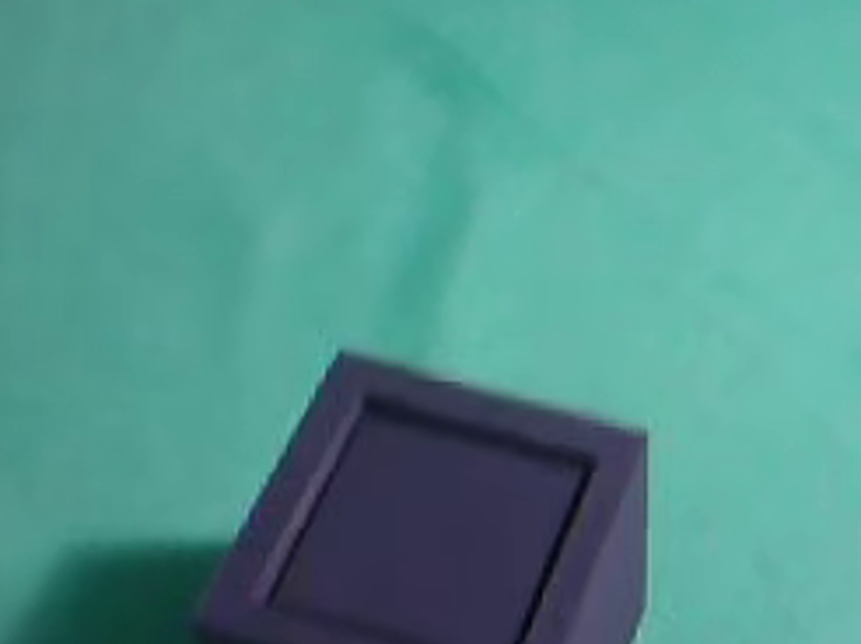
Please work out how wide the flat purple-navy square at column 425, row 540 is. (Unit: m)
From the image, the width of the flat purple-navy square at column 425, row 540 is estimated at 0.056 m.
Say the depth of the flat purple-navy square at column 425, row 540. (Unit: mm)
The range from the camera to the flat purple-navy square at column 425, row 540 is 384 mm.
